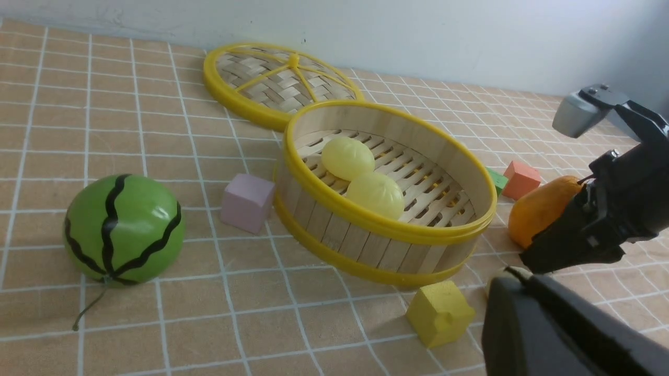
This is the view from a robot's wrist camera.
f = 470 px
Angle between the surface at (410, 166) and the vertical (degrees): 89°
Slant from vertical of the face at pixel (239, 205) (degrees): 0°
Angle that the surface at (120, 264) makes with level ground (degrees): 77°
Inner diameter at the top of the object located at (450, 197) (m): 0.21m
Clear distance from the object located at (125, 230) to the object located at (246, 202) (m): 0.07m
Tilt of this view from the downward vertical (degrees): 56°
